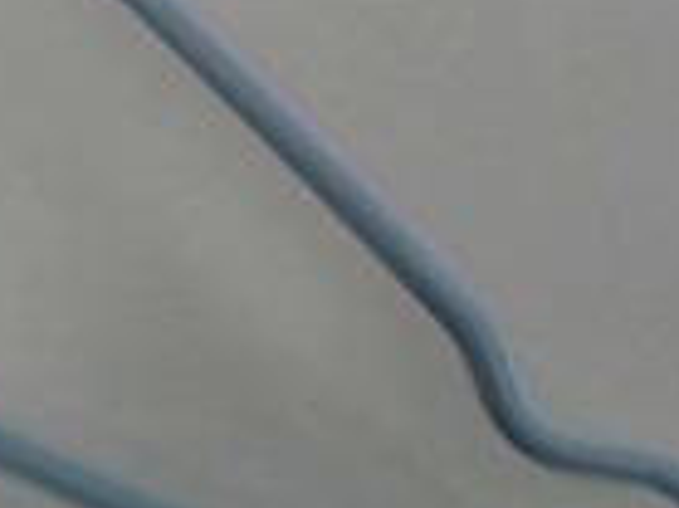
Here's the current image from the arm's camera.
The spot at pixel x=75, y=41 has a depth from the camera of 191 millimeters.
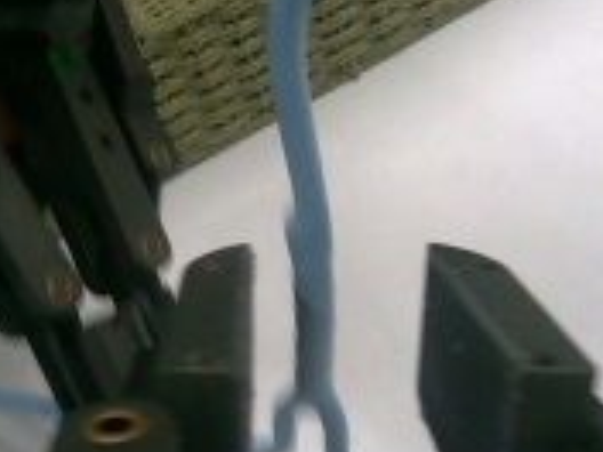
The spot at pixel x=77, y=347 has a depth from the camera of 165 millimeters.
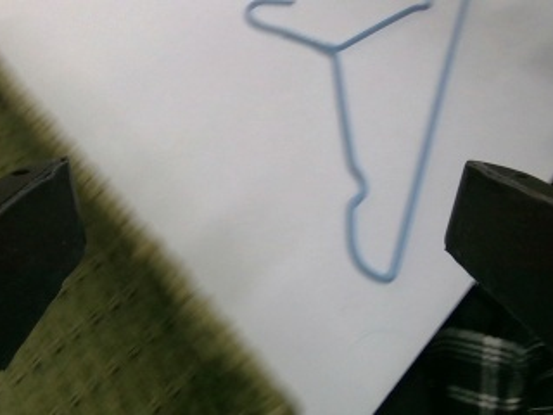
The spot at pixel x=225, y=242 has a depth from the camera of 234 millimeters.
